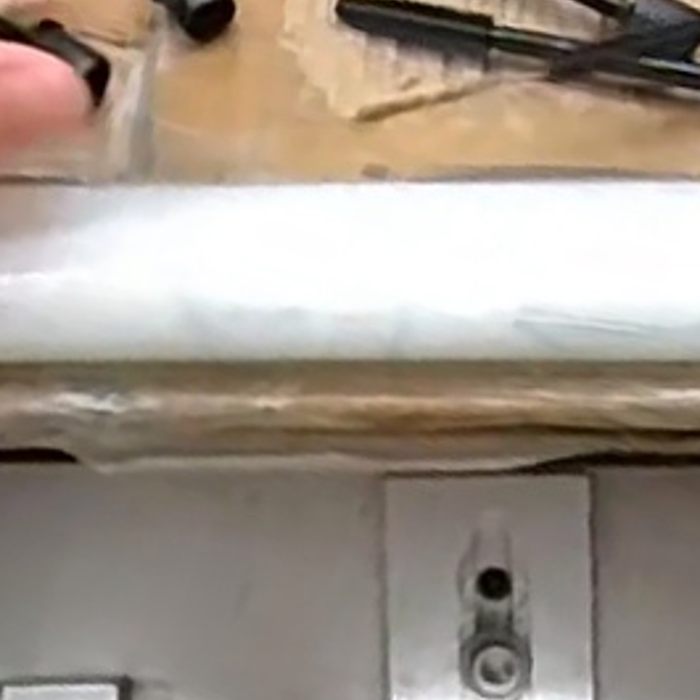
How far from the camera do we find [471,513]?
0.993 ft

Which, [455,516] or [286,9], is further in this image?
[455,516]

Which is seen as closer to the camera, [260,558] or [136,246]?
[136,246]

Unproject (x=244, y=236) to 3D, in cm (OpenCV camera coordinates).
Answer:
(-1.5, -1.6, 23.1)

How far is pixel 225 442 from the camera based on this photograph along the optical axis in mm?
239

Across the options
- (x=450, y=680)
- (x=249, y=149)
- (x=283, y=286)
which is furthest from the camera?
(x=450, y=680)

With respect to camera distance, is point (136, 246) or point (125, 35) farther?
point (125, 35)

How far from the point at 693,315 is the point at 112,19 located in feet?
0.353

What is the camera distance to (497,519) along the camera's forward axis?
0.302m

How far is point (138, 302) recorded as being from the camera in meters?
0.229

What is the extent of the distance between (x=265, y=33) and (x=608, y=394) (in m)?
0.082

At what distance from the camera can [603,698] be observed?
30.4 centimetres

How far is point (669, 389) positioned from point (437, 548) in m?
0.085

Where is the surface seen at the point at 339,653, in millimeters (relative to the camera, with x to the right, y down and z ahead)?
(-2, 55, 304)

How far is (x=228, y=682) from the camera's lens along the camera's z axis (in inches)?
12.08

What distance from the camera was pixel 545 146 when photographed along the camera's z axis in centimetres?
24.7

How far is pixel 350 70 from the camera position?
0.257m

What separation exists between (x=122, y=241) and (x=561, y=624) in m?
0.118

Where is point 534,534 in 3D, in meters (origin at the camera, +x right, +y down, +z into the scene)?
(0.034, 0.034, 0.302)

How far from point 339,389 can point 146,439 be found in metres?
0.029

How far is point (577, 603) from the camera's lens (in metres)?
0.301

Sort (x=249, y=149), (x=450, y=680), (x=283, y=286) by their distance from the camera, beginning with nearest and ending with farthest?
(x=283, y=286)
(x=249, y=149)
(x=450, y=680)
